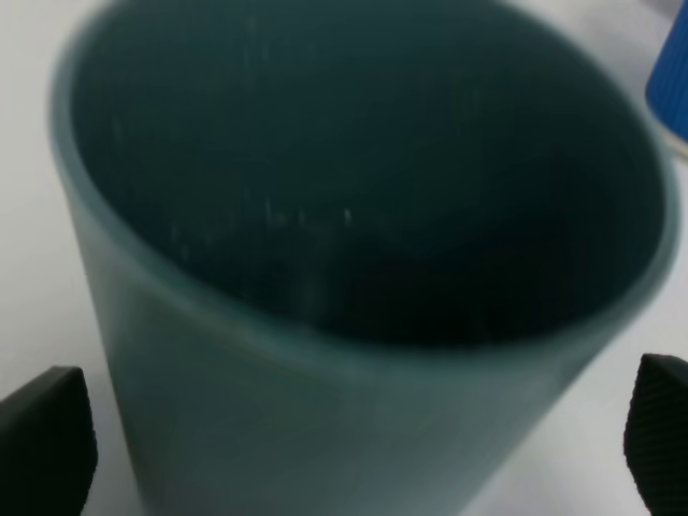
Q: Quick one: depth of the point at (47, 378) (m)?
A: That's 0.111 meters.
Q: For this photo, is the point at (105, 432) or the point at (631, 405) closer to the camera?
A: That would be the point at (631, 405).
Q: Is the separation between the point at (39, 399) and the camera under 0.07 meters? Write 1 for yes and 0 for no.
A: 0
